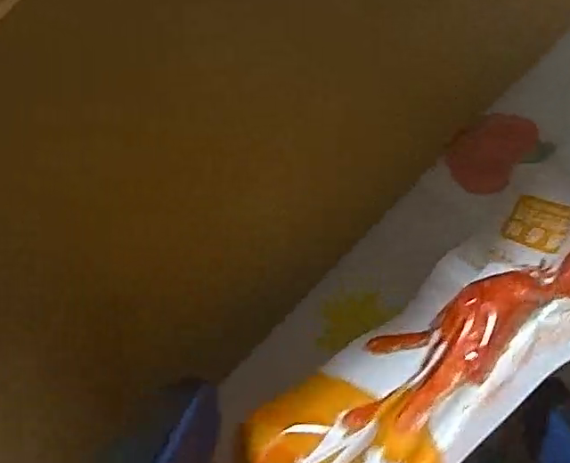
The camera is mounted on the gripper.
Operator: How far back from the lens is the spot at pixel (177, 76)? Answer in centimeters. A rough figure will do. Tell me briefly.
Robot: About 9 cm from the camera.
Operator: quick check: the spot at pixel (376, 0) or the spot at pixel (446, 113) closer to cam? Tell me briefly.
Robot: The spot at pixel (376, 0), it seems.
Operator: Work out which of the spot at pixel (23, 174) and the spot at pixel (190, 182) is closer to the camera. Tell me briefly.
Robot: the spot at pixel (23, 174)
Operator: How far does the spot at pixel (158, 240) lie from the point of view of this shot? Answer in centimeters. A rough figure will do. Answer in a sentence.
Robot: That's 11 cm.
